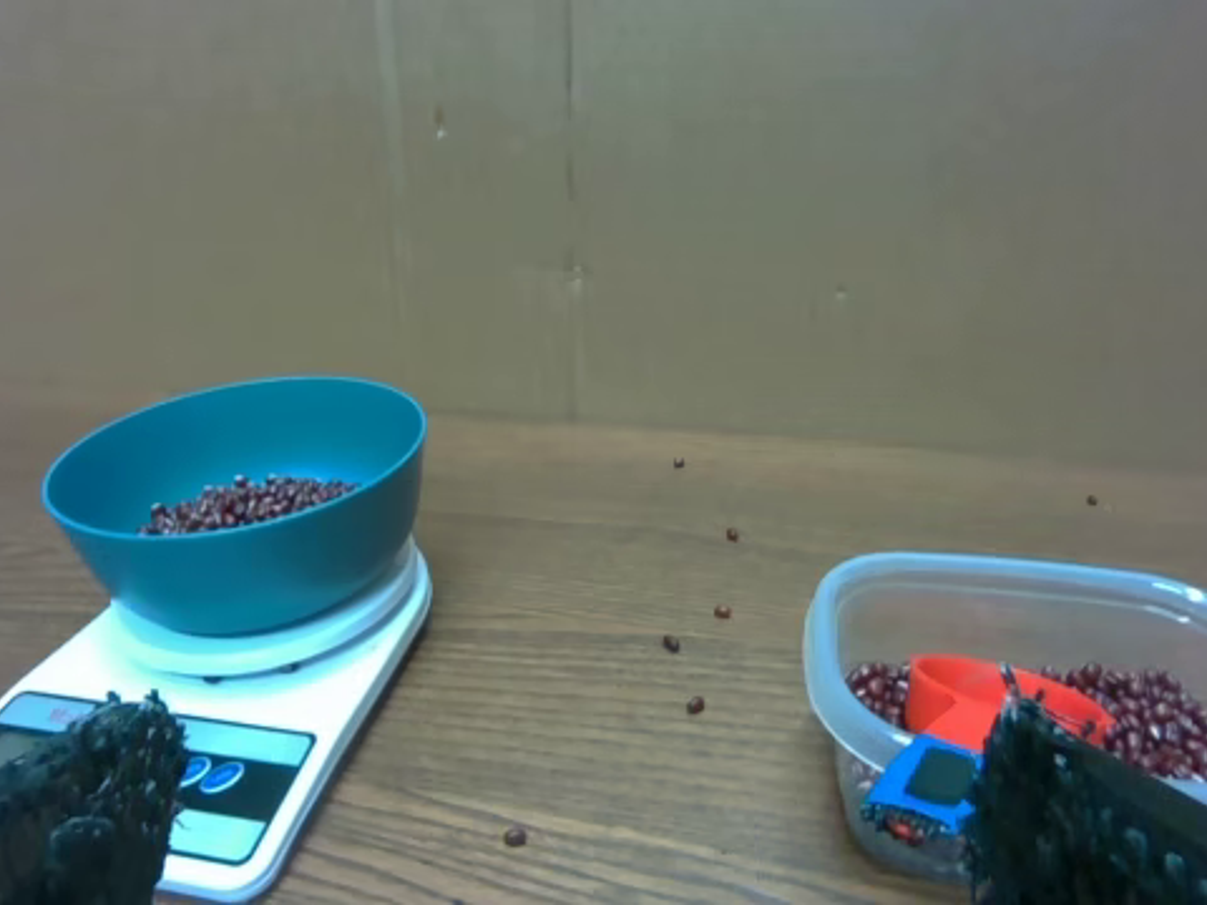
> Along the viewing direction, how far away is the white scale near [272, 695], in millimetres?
Approx. 340 millimetres.
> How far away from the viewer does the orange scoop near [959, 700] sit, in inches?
Approx. 10.4 inches.
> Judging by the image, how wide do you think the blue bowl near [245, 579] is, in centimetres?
Approx. 13.8 centimetres.
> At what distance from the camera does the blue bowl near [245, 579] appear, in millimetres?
Approx. 320 millimetres.
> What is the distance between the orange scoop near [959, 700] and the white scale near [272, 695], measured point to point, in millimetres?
Approx. 264 millimetres.
